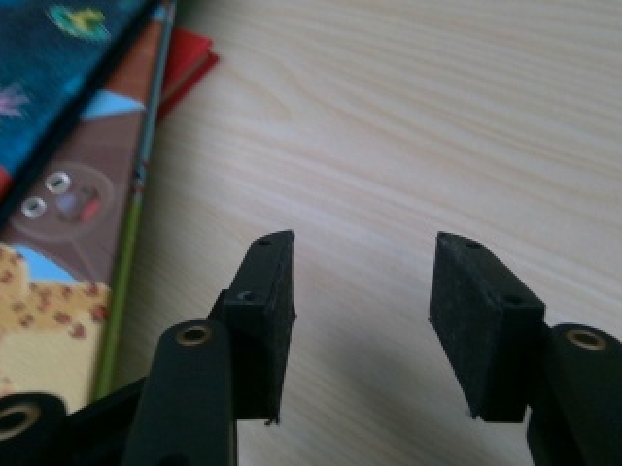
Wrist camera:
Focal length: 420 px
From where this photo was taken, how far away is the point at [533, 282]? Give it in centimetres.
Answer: 13.2 cm.
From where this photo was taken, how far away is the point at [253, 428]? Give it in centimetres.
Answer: 11.8 cm.
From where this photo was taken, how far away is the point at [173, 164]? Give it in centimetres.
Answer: 16.7 cm.
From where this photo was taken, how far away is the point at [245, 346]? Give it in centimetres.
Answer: 7.1 cm.
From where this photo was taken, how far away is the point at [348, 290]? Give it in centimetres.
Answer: 13.6 cm.
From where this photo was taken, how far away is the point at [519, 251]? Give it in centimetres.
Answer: 13.7 cm.
